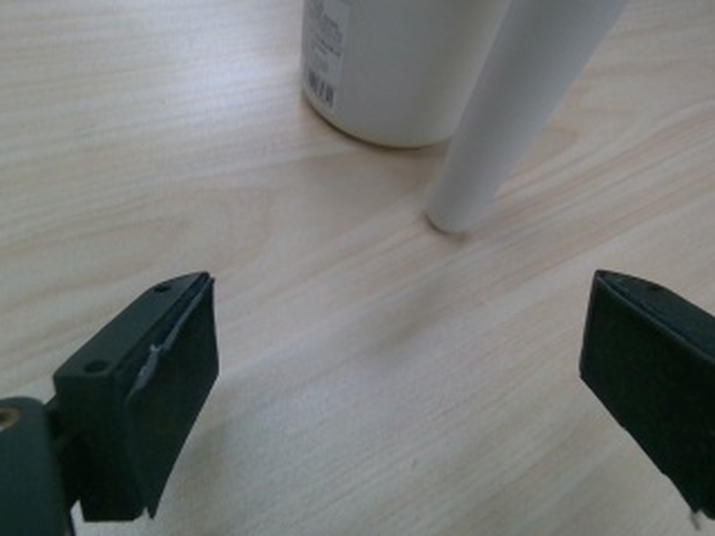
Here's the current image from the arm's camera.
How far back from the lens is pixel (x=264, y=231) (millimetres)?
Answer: I'd estimate 151 mm.
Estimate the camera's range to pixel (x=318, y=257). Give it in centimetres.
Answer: The camera is 15.0 cm from pixel (x=318, y=257).
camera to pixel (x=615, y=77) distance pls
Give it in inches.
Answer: Looks like 9.4 in.
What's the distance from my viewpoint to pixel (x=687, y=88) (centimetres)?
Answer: 24.8 cm.
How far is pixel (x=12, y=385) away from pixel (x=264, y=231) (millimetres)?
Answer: Roughly 76 mm.
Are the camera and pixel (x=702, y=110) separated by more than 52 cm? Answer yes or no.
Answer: No.
